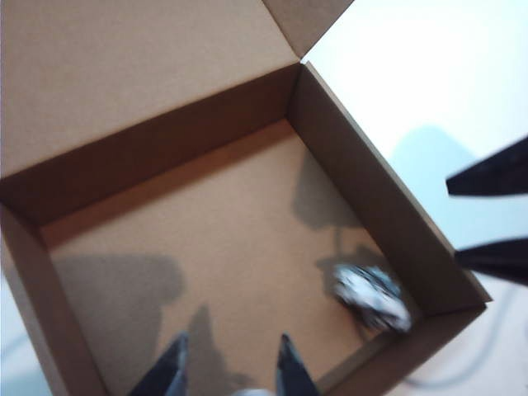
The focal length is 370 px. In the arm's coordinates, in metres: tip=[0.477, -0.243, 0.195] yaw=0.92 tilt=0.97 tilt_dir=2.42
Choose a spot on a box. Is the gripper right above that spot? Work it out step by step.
Box: at (191, 181)
Spot straight below the gripper: (227, 371)
Error right in the image: about -0.035 m
Error up in the image: about 0.123 m
Image right, in the arm's axes = (cos(yaw), sin(yaw)) = (cos(0.92), sin(0.92)) = (0.606, 0.796)
Image up, in the arm's axes = (-sin(yaw), cos(yaw)) = (-0.796, 0.606)
Move = error right * image right + error up * image up = -0.035 * (0.606, 0.796) + 0.123 * (-0.796, 0.606) = (-0.119, 0.047) m
Target = tip + move = (0.477, -0.243) + (-0.119, 0.047) = (0.358, -0.196) m
Distance to move = sqrt((-0.119)^2 + 0.047^2) = 0.128 m
Lined up (within 0.02 m)? 0.128 >= 0.02, so no
